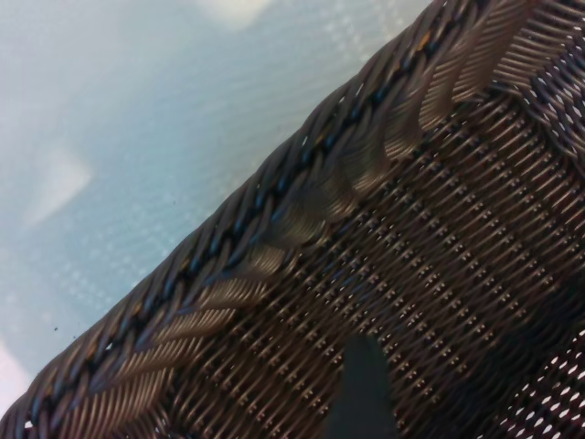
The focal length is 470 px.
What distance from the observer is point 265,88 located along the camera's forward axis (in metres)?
0.16

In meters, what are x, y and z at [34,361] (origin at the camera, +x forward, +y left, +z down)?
(0.162, 0.090, 0.052)

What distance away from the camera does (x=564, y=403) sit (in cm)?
16.1

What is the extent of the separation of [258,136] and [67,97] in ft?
0.20

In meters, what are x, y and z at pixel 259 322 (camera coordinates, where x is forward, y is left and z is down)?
(0.160, 0.013, 0.039)

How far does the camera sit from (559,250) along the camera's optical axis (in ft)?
0.51

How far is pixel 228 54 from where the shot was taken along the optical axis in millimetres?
154

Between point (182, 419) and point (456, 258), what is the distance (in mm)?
108

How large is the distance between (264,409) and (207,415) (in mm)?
19

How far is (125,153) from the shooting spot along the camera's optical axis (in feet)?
0.51

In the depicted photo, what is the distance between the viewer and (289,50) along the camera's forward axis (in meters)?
0.15

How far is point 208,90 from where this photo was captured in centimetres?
15.5

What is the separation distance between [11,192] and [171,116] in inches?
2.27

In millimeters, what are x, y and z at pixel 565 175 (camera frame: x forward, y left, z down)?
(154, -86, -10)

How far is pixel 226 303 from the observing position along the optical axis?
15.0 centimetres

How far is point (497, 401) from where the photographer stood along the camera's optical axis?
6.28 inches

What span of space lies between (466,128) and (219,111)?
80 mm

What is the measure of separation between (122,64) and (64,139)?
0.102 feet
